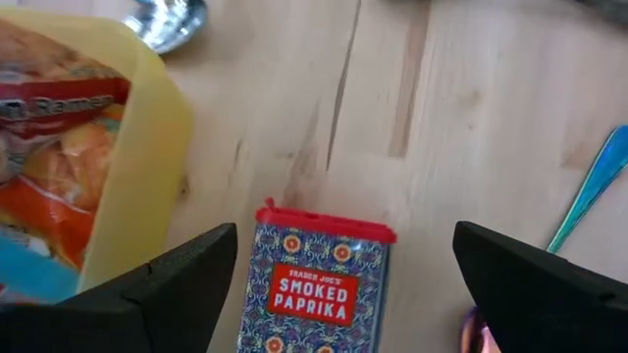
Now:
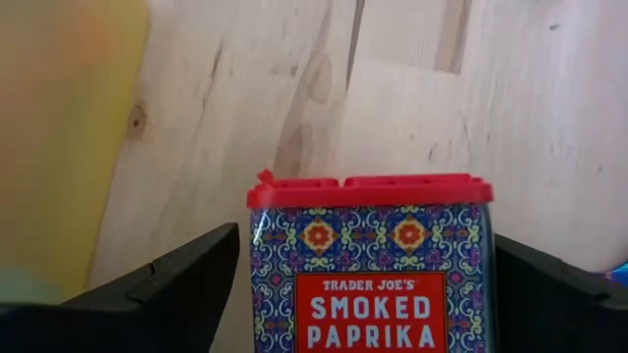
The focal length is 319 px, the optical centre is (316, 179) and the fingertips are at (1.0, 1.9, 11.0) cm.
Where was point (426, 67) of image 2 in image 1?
[381, 156]
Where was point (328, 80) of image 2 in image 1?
[314, 163]
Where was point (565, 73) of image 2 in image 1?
[479, 162]
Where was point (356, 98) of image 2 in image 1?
[334, 175]
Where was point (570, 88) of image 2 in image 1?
[482, 171]
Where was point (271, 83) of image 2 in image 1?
[275, 164]
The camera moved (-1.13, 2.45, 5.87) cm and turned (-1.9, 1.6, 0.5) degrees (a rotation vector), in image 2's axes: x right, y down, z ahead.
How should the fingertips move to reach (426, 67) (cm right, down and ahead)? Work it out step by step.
Same point in image 1: (381, 156)
Lens distortion: small
With the camera's turn undone = (381, 156) rotated by (1.9, -1.6, -0.5) degrees = (372, 145)
Parallax in y = 145 - 67 = 78 px
Pixels from centre = 145 - 179 = -34 px
Depth = (focal length * move down - pixels from centre * move ahead) / parallax = (319 * 2.45 - (-34) * 5.87) / 78 = (781.55 - (-199.58)) / 78 = 981.13 / 78 = 12.6 cm
Right of the camera = (x - centre x) * depth / focal length = (426 - 316) * 12.6 / 319 = 4.3 cm
Down from the camera = (y - centre y) * depth / focal length = (67 - 179) * 12.6 / 319 = -4.4 cm
Offset = (right, down, depth) - fingertips = (4.3, -4.4, 12.6) - (1.0, 1.9, 11.0) = (3.3, -6.3, 1.6) cm
Would the fingertips close on that exact spot? no
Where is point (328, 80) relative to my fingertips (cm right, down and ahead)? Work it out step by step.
Same point in image 1: (314, 163)
Lens distortion: small
With the camera's turn undone = (314, 163) rotated by (1.9, -1.6, -0.5) degrees = (305, 152)
Parallax in y = 152 - 80 = 72 px
Pixels from centre = 152 - 179 = -27 px
Depth = (focal length * move down - pixels from centre * move ahead) / parallax = (319 * 2.45 - (-27) * 5.87) / 72 = (781.55 - (-158.49)) / 72 = 940.04 / 72 = 13.1 cm
Right of the camera = (x - centre x) * depth / focal length = (328 - 316) * 13.1 / 319 = 0.5 cm
Down from the camera = (y - centre y) * depth / focal length = (80 - 179) * 13.1 / 319 = -4.1 cm
Offset = (right, down, depth) - fingertips = (0.5, -4.1, 13.1) - (1.0, 1.9, 11.0) = (-0.5, -6.0, 2.1) cm
Would the fingertips close on that exact spot? no
